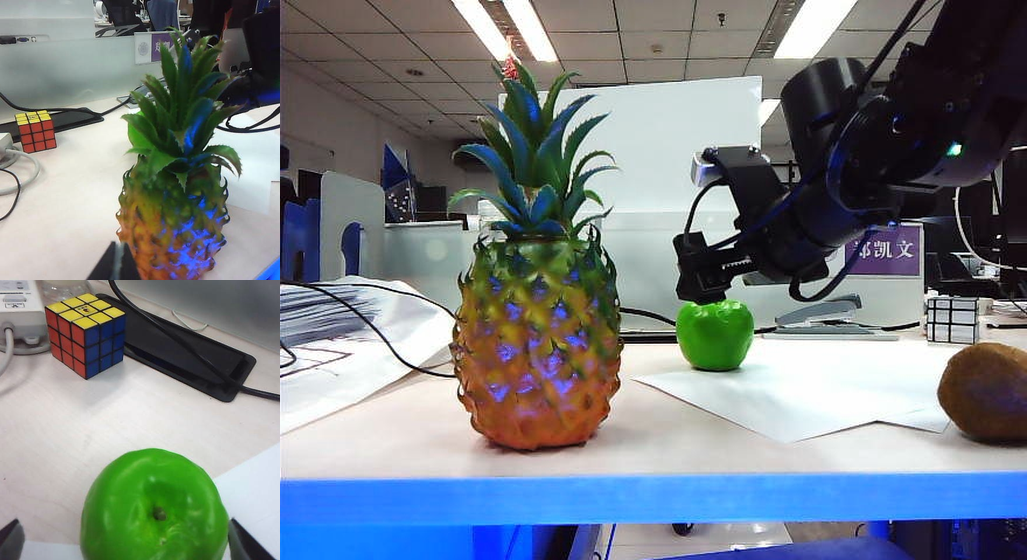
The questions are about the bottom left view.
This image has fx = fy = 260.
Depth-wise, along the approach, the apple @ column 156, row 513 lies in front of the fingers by 0.8 inches.
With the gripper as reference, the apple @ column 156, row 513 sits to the right.
